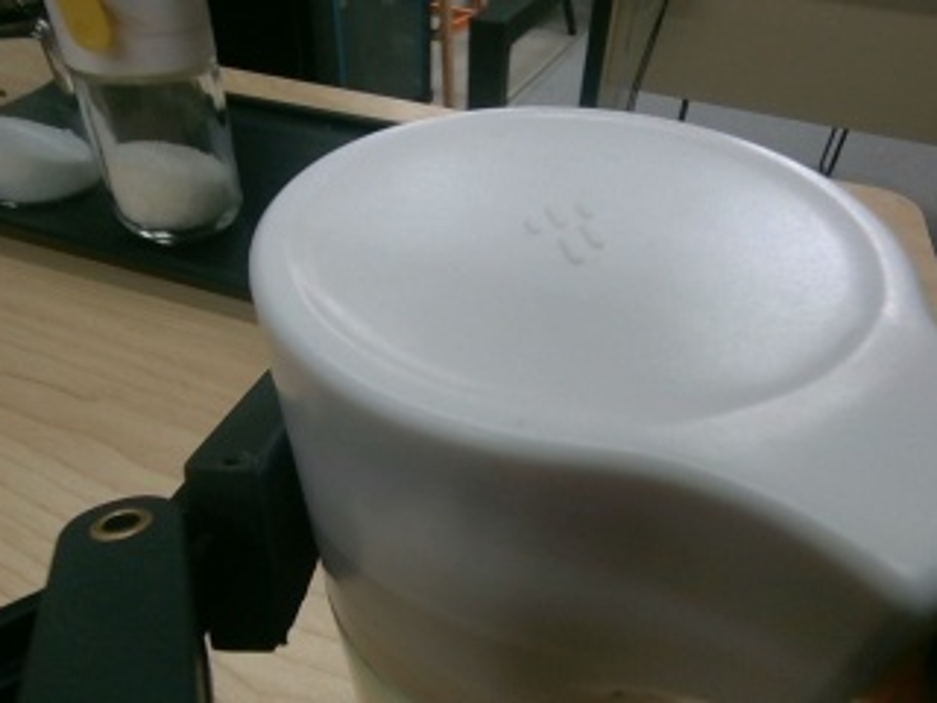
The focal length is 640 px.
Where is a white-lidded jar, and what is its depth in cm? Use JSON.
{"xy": [136, 42], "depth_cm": 24.3}
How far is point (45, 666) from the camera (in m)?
0.049
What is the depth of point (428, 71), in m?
1.980
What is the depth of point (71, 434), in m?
0.232
